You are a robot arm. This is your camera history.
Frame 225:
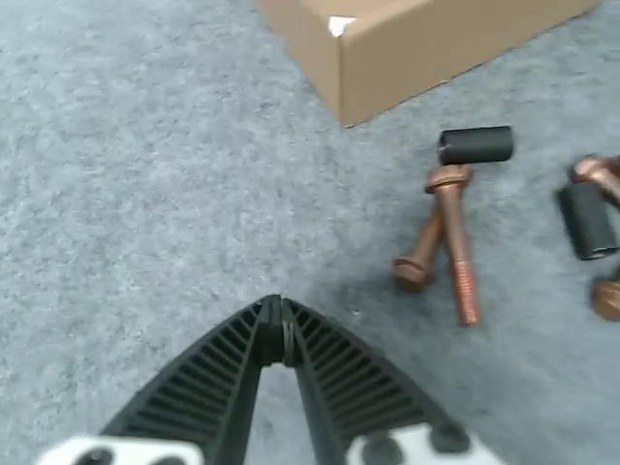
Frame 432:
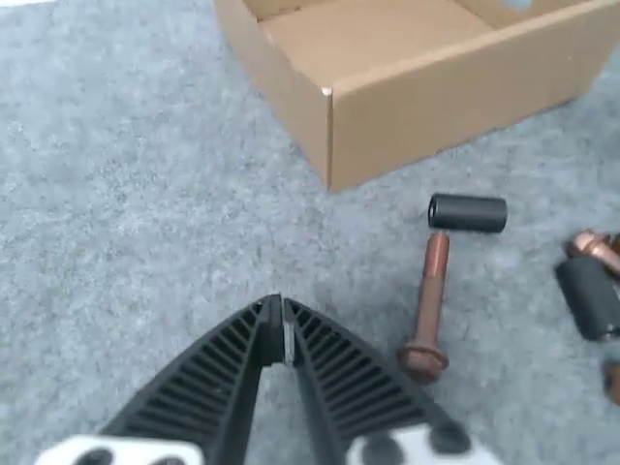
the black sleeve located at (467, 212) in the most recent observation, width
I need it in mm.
18 millimeters

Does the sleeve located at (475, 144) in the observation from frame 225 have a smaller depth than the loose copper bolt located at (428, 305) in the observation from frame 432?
No

